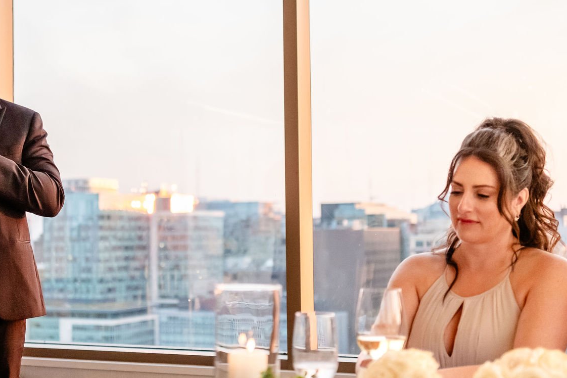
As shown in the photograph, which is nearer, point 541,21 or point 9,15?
point 541,21

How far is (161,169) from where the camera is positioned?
381cm

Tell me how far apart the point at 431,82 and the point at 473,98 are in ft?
0.55

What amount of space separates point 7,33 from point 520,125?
2.58 metres

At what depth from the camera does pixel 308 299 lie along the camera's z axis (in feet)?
11.3

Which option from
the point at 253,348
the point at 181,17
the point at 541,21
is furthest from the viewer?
the point at 181,17

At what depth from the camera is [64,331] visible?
3.94 m

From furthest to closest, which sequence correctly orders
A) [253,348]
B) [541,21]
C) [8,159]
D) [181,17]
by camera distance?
[181,17] > [541,21] > [8,159] > [253,348]

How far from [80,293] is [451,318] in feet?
7.28

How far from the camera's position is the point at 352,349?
3.37m

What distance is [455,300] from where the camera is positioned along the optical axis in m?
2.21

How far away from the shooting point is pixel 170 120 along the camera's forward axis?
3786 millimetres

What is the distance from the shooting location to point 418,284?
231 centimetres

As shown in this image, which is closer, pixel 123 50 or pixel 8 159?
pixel 8 159

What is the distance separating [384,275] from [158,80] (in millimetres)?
1325

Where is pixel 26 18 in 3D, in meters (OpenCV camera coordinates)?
(-1.23, -0.82, 4.01)

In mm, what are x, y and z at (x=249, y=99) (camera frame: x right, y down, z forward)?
(-144, -379, 3638)

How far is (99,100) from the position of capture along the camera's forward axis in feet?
12.8

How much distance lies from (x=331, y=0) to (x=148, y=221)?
126 centimetres

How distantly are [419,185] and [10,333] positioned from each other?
1609 millimetres

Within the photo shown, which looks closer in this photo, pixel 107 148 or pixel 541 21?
pixel 541 21

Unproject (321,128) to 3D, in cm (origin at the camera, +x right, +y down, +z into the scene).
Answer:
(15, -25, 350)

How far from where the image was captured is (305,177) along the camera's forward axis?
3453mm
